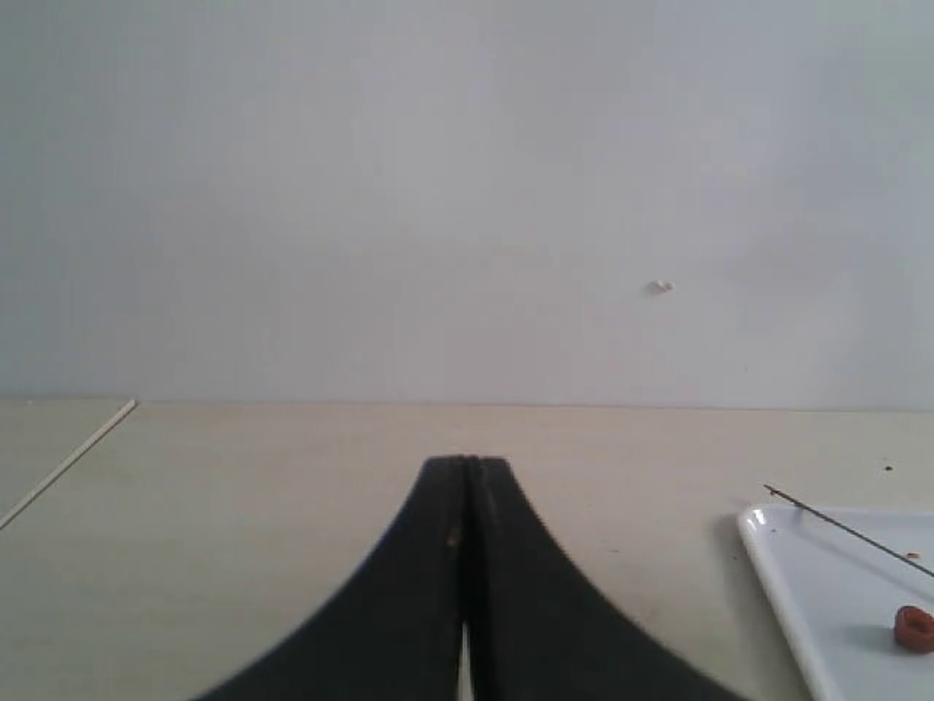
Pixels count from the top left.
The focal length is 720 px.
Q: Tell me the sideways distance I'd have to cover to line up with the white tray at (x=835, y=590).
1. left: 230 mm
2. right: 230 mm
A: 2
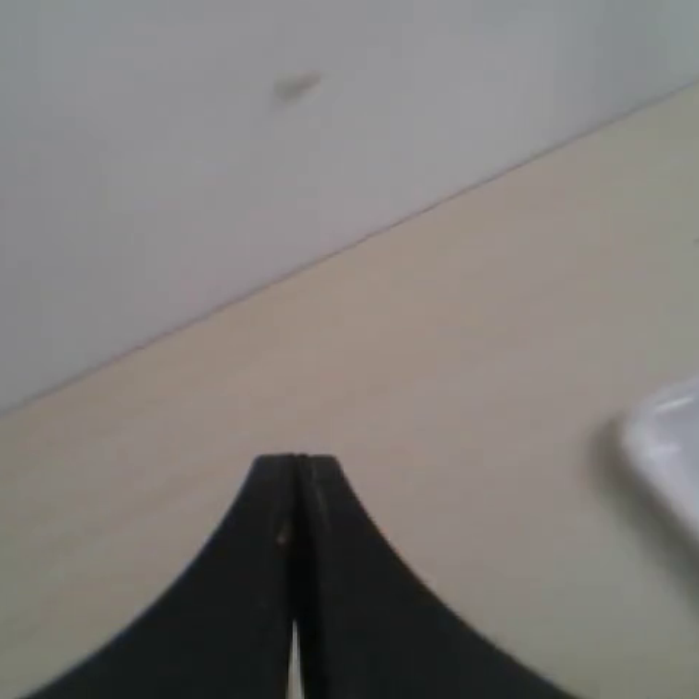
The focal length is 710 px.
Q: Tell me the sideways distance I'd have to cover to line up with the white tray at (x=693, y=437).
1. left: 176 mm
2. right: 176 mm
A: 2
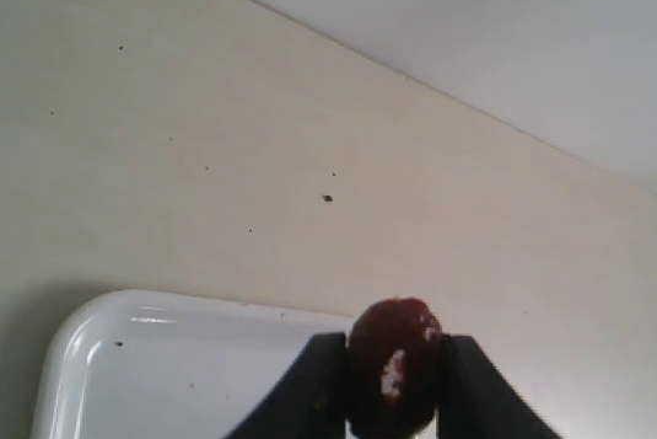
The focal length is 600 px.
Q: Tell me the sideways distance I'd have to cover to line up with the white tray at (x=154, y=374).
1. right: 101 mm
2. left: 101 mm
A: 2
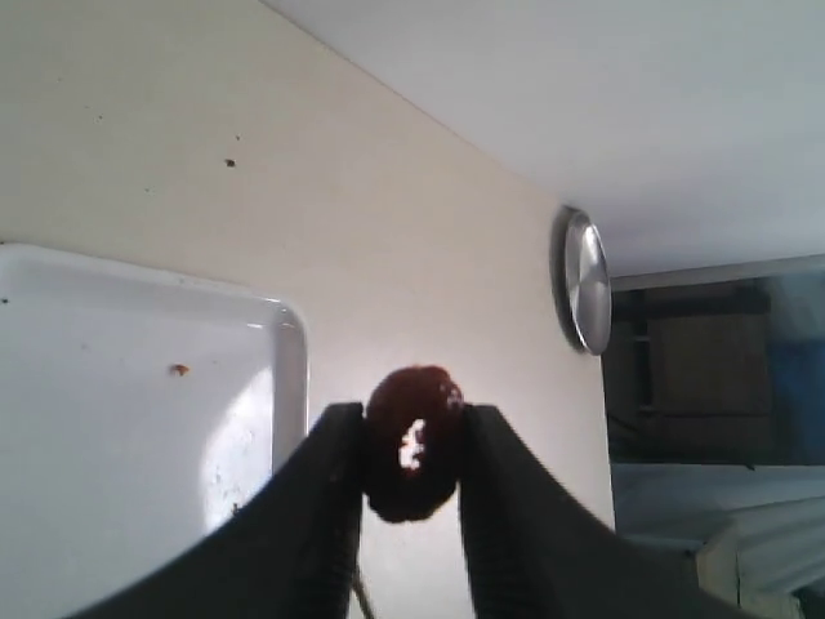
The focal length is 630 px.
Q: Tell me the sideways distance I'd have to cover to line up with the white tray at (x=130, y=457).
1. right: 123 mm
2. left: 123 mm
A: 2
